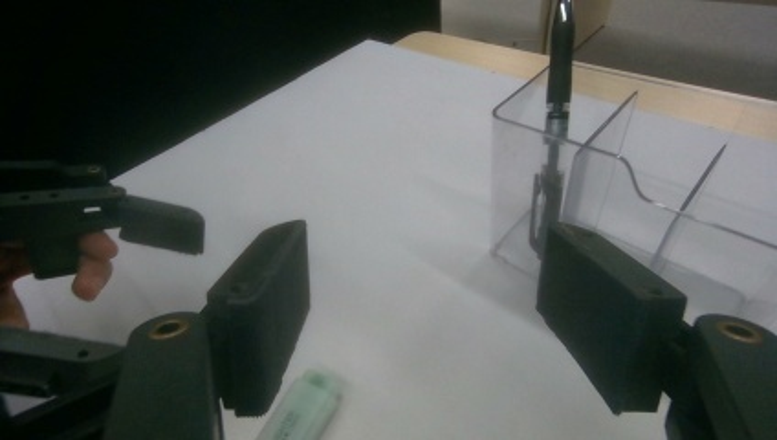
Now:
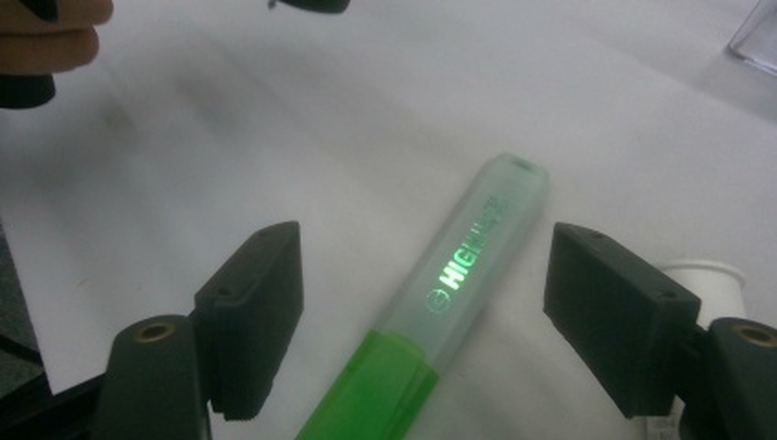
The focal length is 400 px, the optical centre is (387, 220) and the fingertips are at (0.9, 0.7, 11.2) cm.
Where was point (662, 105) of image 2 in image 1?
[438, 304]
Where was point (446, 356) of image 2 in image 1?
out of view
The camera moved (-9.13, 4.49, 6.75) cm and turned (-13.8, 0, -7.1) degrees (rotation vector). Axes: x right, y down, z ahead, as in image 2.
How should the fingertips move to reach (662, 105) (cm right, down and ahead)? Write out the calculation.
Same point in image 1: (438, 304)
Lens distortion: small
With the camera's turn undone = (438, 304) rotated by (13.8, 0, 7.1) degrees = (432, 212)
Disparity in x = 432 - 662 = -230 px
Pixels from centre = 432 - 387 = 45 px
Depth = (focal length × move right - pixels from centre × move ahead) / disparity = (400 × (-9.13) - 45 × 6.75) / (-230) = (-3652 - 303.75) / (-230) = -3955.75 / (-230) = 17.2 cm
Right of the camera = (x - centre x) × depth / focal length = (662 - 387) × 17.2 / 400 = 11.8 cm
Down from the camera = (y - centre y) × depth / focal length = (105 - 220) × 17.2 / 400 = -4.9 cm
Offset = (right, down, depth) - fingertips = (11.8, -4.9, 17.2) - (0.9, 0.7, 11.2) = (10.9, -5.6, 6.0) cm
If I closed now, would that point be between the fingertips? no
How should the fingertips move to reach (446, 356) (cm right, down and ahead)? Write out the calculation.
Same point in image 1: out of view, so can't triangulate
Depth by eye ≈ 11.3 cm
Right of the camera = (x - centre x) × depth / focal length = (446 - 387) × 11.3 / 400 = 1.7 cm
Down from the camera = (y - centre y) × depth / focal length = (356 - 220) × 11.3 / 400 = 3.8 cm
Offset = (right, down, depth) - fingertips = (1.7, 3.8, 11.3) - (0.9, 0.7, 11.2) = (0.8, 3.1, 0.1) cm
If I closed now, would that point be between the fingertips? no
